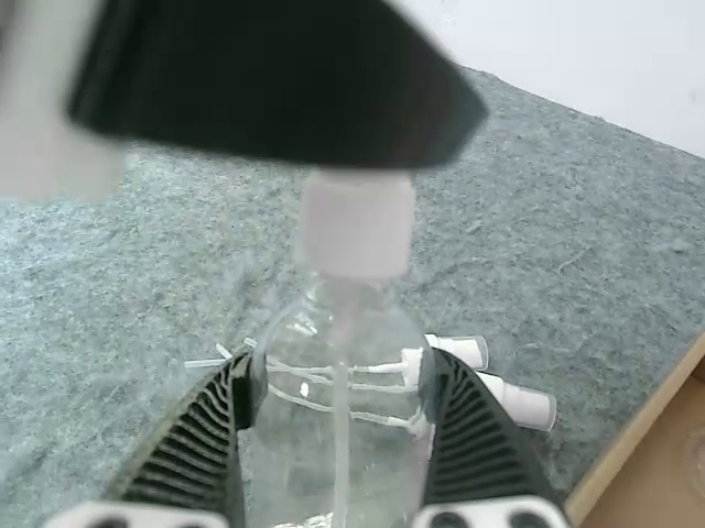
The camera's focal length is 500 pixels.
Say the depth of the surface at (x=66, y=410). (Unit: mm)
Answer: About 259 millimeters.
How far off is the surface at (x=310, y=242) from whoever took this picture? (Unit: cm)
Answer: About 10.5 centimeters.
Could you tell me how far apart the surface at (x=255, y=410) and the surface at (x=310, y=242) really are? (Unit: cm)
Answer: About 4.4 centimeters.
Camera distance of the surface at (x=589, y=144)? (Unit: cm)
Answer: About 42.2 centimeters.
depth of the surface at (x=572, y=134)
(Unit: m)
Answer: About 0.430 meters.
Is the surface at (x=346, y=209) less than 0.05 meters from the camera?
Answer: No.
